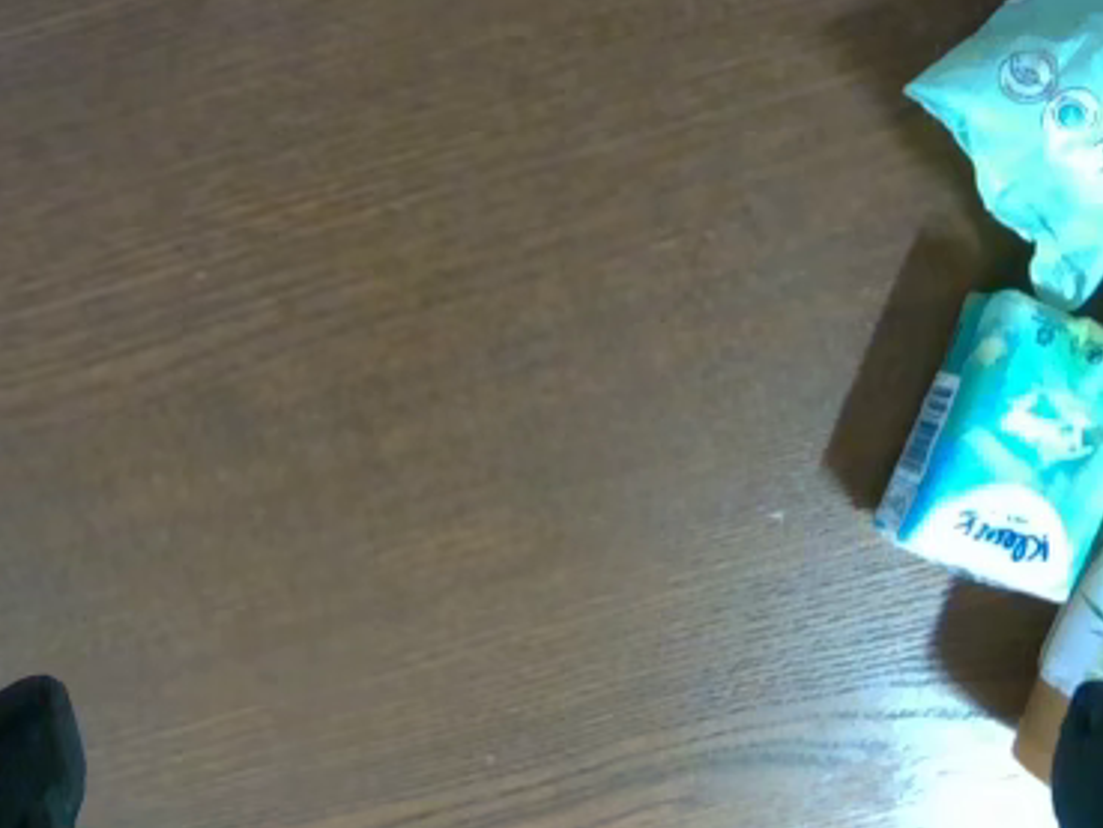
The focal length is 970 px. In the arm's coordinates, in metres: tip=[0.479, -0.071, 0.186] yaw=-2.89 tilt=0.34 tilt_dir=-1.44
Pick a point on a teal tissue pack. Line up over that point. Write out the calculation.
Teal tissue pack: pixel (1038, 402)
Spot straight below the gripper: (533, 436)
Error right in the picture ≈ 0.136 m
Error up in the picture ≈ 0.014 m
Picture right, in the arm's axes = (cos(yaw), sin(yaw)) = (cos(-2.89), sin(-2.89)) = (-0.969, -0.249)
Picture up, in the arm's axes = (-sin(yaw), cos(yaw)) = (0.249, -0.969)
Move = error right × picture right + error up × picture up = 0.136 × (-0.969, -0.249) + 0.014 × (0.249, -0.969) = (-0.128, -0.047) m
Target = tip + move = (0.479, -0.071) + (-0.128, -0.047) = (0.351, -0.118) m
Distance to move = √((-0.128)² + (-0.047)²) = 0.136 m
Lined up before moving (within 0.02 m)? 0.136 ≥ 0.02, so no
